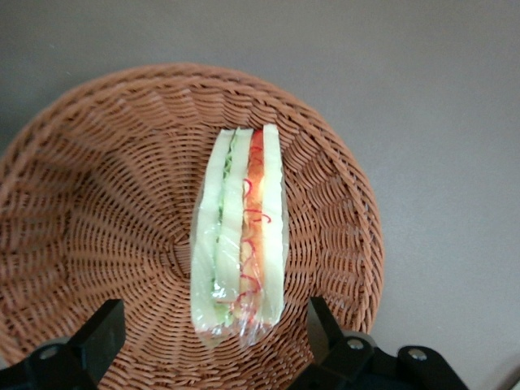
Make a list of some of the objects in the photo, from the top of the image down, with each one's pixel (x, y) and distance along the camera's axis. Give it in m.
brown wicker basket: [98, 191], 0.263 m
wrapped sandwich: [239, 236], 0.188 m

